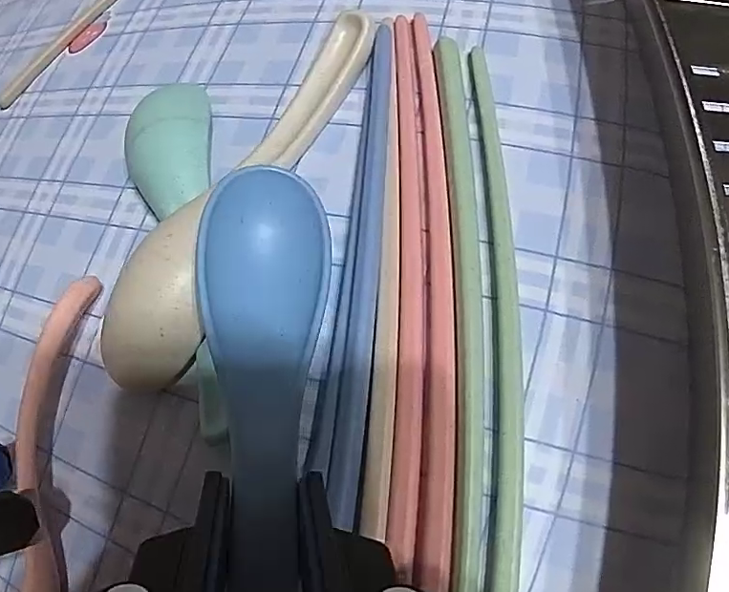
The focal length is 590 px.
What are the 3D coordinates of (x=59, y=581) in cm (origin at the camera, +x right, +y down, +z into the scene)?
(-9.4, 9.0, 15.1)

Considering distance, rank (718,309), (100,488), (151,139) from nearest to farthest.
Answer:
(718,309) < (100,488) < (151,139)

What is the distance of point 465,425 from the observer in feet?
0.47

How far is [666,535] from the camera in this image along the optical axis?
12.6 centimetres

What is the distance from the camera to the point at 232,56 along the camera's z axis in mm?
220

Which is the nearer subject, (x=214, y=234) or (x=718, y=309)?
(x=718, y=309)

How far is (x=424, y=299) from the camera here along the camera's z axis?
16.1 cm

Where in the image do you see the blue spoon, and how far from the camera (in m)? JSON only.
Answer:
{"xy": [263, 295], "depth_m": 0.151}

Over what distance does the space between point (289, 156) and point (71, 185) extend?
0.323ft

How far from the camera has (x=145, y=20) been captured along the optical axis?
248 mm

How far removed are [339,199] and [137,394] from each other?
89 mm

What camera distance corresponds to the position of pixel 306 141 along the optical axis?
0.19 meters

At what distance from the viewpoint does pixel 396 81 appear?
19.1 cm

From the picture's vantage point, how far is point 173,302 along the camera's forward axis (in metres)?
0.16

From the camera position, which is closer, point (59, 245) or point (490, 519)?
point (490, 519)

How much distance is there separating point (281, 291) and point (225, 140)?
8.0cm

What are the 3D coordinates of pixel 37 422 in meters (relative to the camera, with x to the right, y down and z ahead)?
(-0.109, 0.042, 0.173)

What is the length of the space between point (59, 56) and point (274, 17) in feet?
0.41
